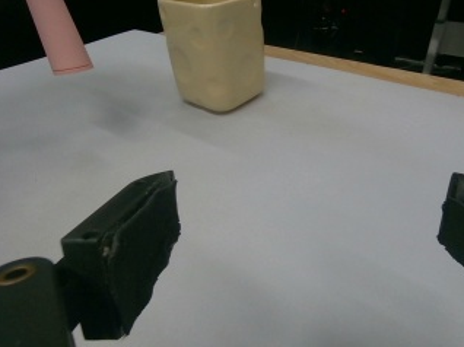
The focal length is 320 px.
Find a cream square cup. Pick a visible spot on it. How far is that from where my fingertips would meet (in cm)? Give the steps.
Where the fingertips would meet: pixel (302, 189), depth ≈ 11.2 cm
Cream square cup: pixel (212, 24), depth ≈ 28.8 cm
Ahead = object depth − fingertip depth = 28.8 − 11.2 = 17.6 cm
Right of the fingertips ≈ -6.8 cm
Down from the fingertips ≈ -14.1 cm
Total distance = √(ahead² + right² + down²) = √(17.6² + (-6.8)² + (-14.1)²) = 23.6 cm
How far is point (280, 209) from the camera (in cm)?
23.6
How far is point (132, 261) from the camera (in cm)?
6.7
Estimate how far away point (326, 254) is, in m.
0.203
